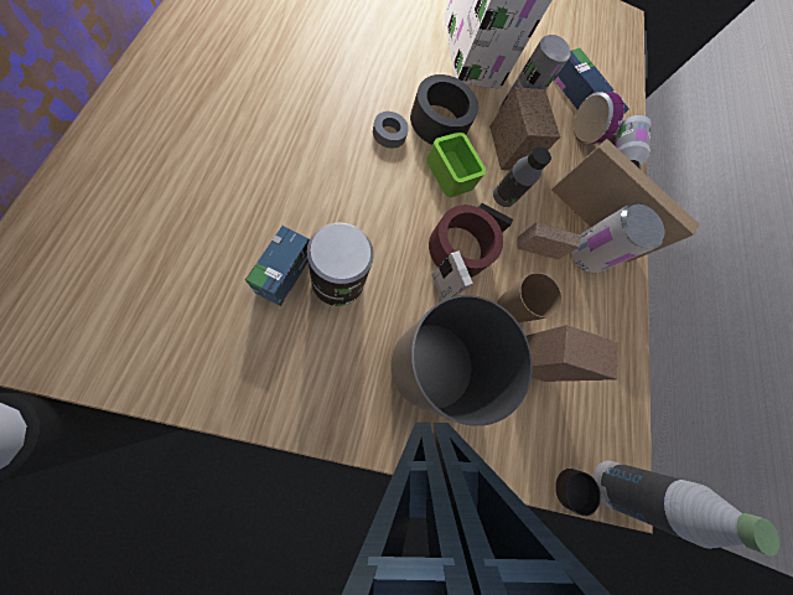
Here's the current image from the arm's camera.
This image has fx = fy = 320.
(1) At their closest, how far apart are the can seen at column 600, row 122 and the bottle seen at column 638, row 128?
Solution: 1.2in.
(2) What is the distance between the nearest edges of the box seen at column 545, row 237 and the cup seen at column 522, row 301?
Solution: 3.0in.
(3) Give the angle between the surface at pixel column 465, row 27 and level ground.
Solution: 90 deg.
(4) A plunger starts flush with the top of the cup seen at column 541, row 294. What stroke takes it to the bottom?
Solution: 3.0in.
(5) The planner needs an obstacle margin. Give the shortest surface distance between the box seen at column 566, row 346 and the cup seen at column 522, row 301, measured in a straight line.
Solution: 0.8in.
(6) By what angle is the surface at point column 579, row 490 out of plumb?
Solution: 90 deg.
